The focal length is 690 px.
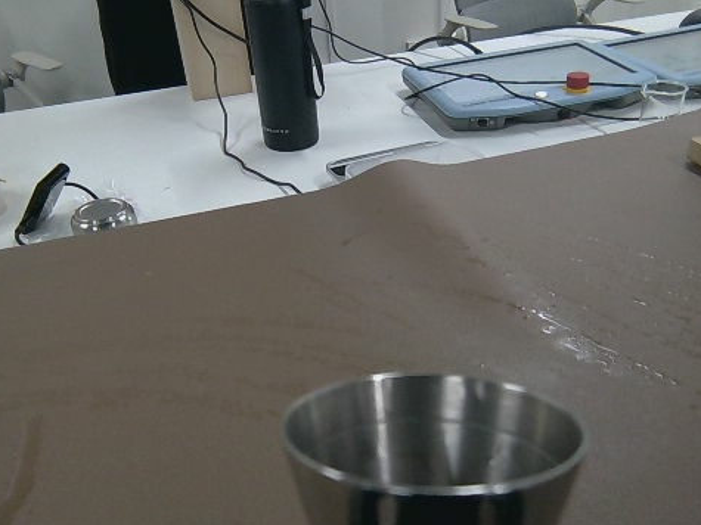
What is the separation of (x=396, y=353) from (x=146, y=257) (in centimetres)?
19.1

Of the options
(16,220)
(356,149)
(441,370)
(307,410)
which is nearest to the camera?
(307,410)

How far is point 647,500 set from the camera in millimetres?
262

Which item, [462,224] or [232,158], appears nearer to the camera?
[462,224]

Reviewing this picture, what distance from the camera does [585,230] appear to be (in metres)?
0.440

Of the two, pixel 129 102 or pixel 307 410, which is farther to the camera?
pixel 129 102

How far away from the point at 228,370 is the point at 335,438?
0.561 ft

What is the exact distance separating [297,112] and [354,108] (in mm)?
159

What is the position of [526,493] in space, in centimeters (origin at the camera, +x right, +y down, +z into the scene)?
(3.8, 5.1, 14.8)

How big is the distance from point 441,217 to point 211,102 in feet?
2.219

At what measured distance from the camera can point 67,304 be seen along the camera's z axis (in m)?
0.406

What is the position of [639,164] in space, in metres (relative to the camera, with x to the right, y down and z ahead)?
(0.219, -0.074, 0.518)

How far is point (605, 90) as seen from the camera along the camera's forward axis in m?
0.884

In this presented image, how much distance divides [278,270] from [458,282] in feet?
0.361

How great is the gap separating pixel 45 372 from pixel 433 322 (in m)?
0.204

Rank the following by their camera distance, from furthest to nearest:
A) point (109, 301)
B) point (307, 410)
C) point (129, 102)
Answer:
point (129, 102) → point (109, 301) → point (307, 410)

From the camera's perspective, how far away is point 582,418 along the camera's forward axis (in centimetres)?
30.1

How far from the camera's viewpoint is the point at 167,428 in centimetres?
31.4

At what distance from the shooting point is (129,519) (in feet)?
0.891

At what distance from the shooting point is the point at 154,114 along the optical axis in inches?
40.12

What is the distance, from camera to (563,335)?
0.351 metres

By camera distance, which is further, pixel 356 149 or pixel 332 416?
pixel 356 149

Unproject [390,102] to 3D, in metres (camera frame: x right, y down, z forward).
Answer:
(0.057, -0.230, 0.994)
